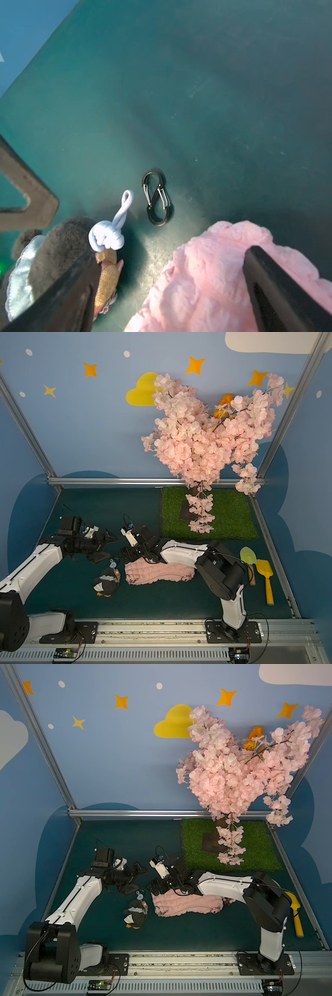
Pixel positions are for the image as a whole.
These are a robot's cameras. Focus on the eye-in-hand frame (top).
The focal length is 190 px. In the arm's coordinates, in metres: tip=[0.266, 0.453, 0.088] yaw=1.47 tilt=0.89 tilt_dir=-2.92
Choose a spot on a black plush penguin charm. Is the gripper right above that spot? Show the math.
Black plush penguin charm: at (61, 241)
Going straight down, the gripper lands at: (179, 260)
Offset right in the image ≈ -0.087 m
Offset up in the image ≈ 0.008 m
Image right, in the arm's axes = (cos(yaw), sin(yaw)) = (cos(1.47), sin(1.47)) = (0.101, 0.995)
Image up, in the arm's axes = (-sin(yaw), cos(yaw)) = (-0.995, 0.101)
Move = offset right * image right + offset up * image up = -0.087 * (0.101, 0.995) + 0.008 * (-0.995, 0.101) = (-0.017, -0.086) m
Target = tip + move = (0.266, 0.453) + (-0.017, -0.086) = (0.249, 0.367) m
Length of the move = sqrt((-0.017)^2 + (-0.086)^2) = 0.088 m
Lined up (within 0.02 m)? 0.088 >= 0.02, so no
